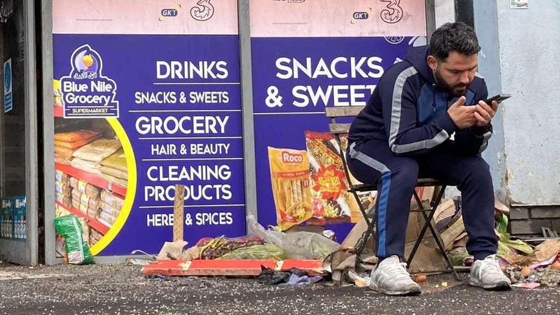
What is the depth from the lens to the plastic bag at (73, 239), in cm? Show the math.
Opposite edges: (64, 215), (81, 264)
True size parallel to the image plane: about 35.2 cm
Size in pixels = sqrt((81 - 64)^2 + (264 - 215)^2) = 52 px
Focal length: about 1060 px
Distance from the camera = focal length * true size / size in pixels = 1060 * 35.2 / 52 = 717.5 cm
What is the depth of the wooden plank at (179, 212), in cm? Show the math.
Opposite edges: (179, 183), (178, 241)
True size parallel to the image plane: about 39.3 cm
Size in pixels = sqrt((179 - 178)^2 + (241 - 183)^2) = 58 px
Distance from the camera = focal length * true size / size in pixels = 1060 * 39.3 / 58 = 718.2 cm
